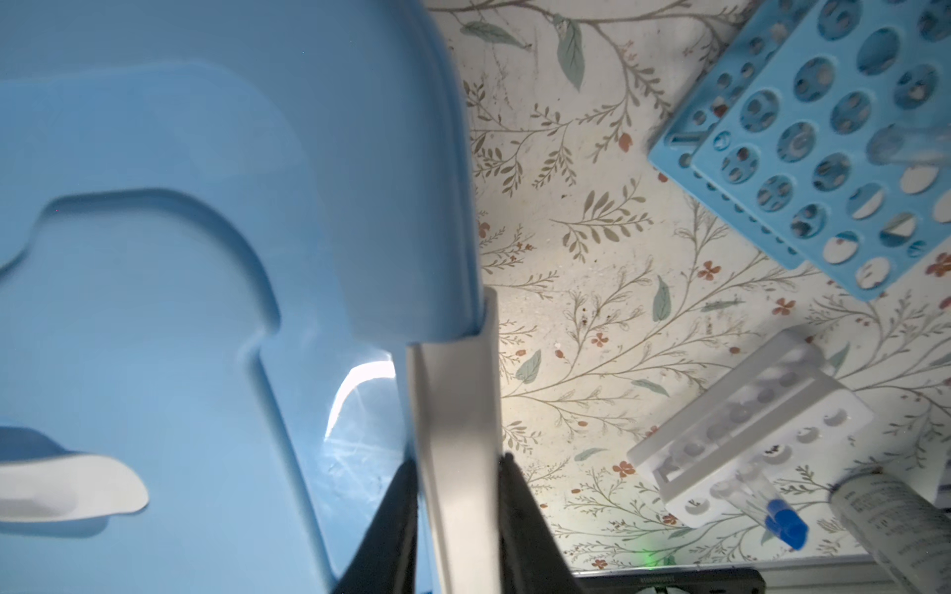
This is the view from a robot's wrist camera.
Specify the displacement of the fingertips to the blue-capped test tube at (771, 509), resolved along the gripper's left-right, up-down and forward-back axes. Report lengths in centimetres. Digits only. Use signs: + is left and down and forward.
(-20.2, 12.5, 6.7)
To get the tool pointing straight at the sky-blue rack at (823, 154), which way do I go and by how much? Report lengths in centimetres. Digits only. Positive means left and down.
(-17.5, -7.0)
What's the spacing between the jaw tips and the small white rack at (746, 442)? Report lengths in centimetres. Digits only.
25.3
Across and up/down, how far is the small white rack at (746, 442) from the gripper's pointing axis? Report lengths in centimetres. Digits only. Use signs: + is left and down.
(-20.5, 10.8)
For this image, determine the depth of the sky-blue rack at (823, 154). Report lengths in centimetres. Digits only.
15.7
